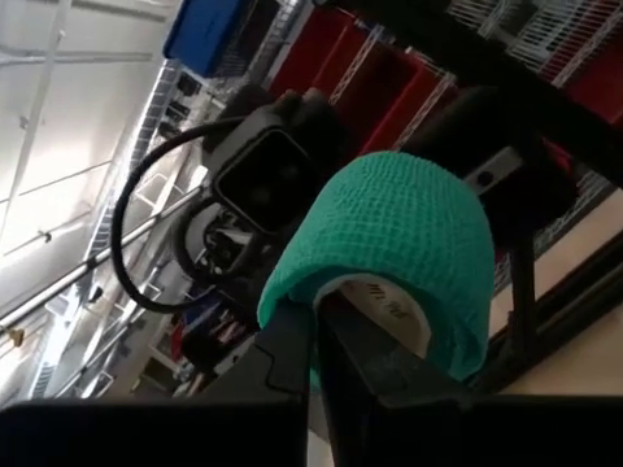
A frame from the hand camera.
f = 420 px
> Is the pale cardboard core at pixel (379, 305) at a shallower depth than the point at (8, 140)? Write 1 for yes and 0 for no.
1
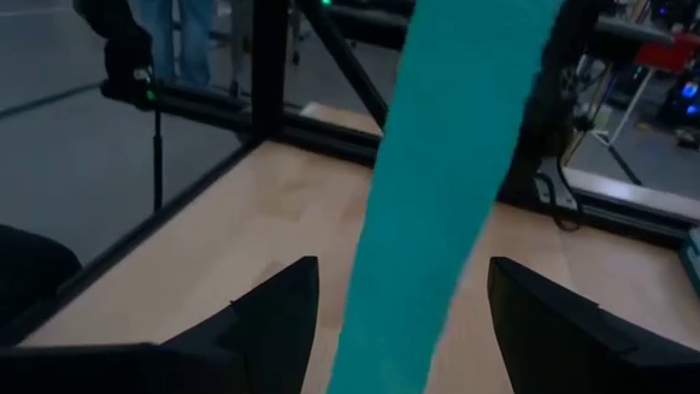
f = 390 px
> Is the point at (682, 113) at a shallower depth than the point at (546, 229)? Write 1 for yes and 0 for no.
0
